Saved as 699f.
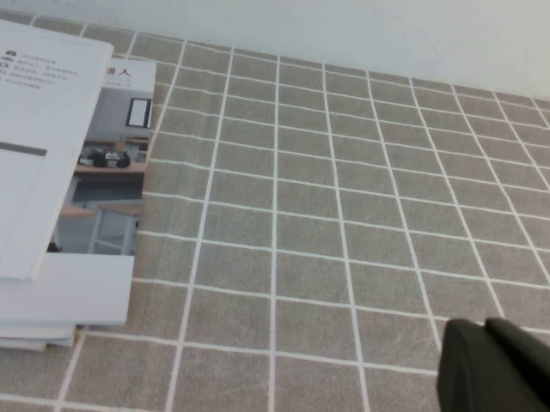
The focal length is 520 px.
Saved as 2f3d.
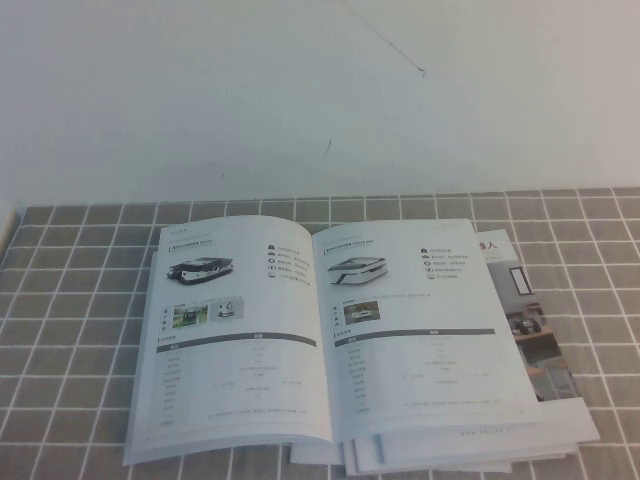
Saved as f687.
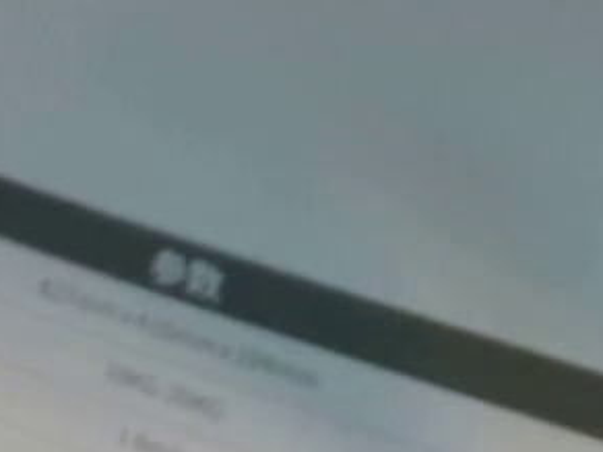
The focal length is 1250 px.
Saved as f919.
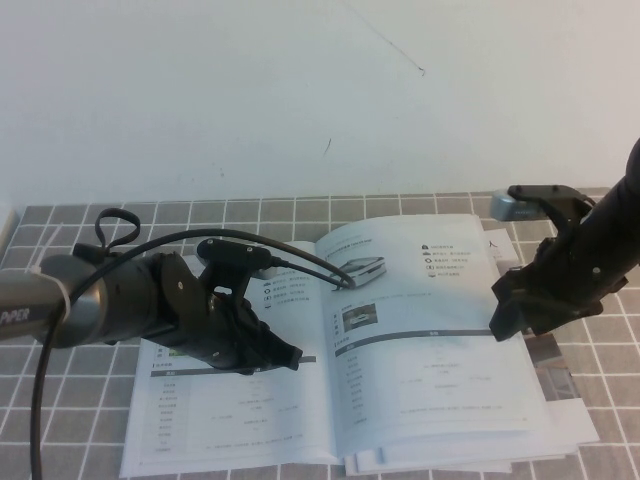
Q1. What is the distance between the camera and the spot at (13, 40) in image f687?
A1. about 15.8cm

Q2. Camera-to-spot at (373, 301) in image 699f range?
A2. about 32.7cm

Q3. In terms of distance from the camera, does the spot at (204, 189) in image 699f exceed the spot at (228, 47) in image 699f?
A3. no

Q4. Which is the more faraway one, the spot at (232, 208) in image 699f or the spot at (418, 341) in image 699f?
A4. the spot at (232, 208) in image 699f

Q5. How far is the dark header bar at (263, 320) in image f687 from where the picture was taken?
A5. about 15.3cm

